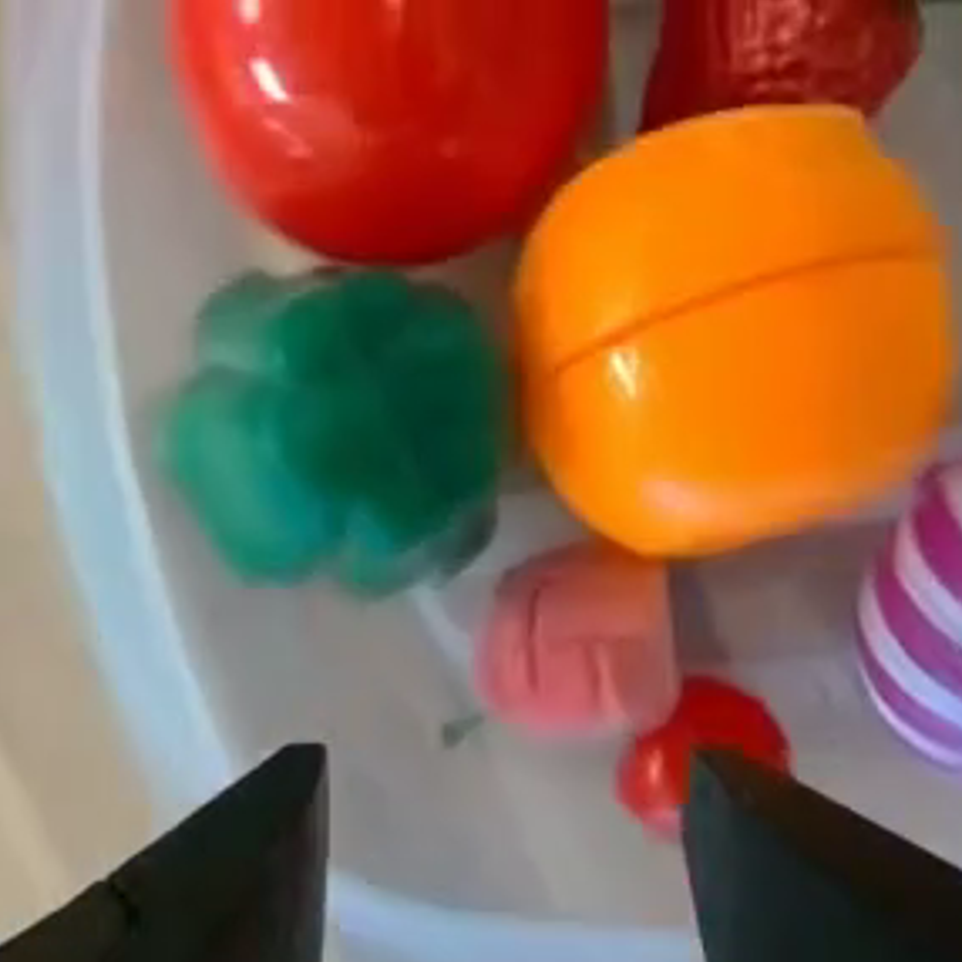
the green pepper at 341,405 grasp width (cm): 4.1
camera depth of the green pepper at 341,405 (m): 0.121
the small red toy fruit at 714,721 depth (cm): 16.7
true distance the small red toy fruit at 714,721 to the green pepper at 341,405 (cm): 8.1
